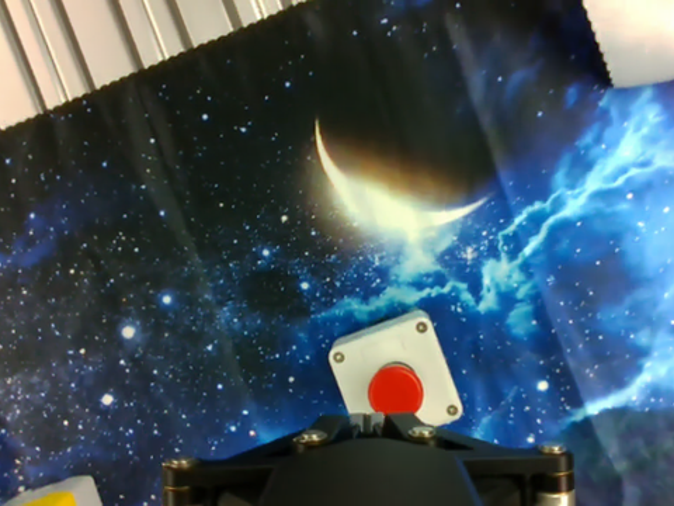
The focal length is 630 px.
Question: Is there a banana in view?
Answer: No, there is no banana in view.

Question: distance from camera to pixel [605, 194] in inches? No need to be exact. Digits only.
Answer: 18

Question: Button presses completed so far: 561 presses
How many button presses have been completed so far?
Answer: So far, 561 presses have been completed.

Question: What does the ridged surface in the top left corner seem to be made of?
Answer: Metal, by the look of it

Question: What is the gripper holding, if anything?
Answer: Nothing

Question: does pixel [259, 290] exceed 40 inches in distance from the camera
(yes/no)
Answer: no

